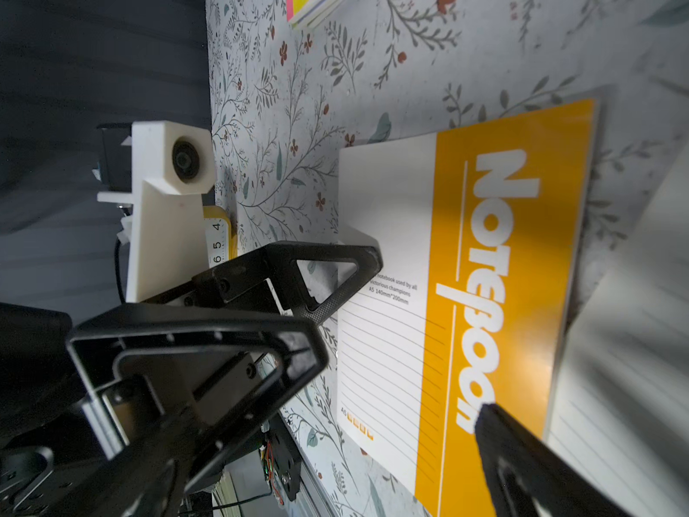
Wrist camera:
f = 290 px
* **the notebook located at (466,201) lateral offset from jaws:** Right: 6 cm.
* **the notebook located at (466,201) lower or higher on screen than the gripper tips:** Higher.
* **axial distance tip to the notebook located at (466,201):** 7 cm.
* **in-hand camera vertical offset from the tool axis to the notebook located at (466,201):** Up: 5 cm.
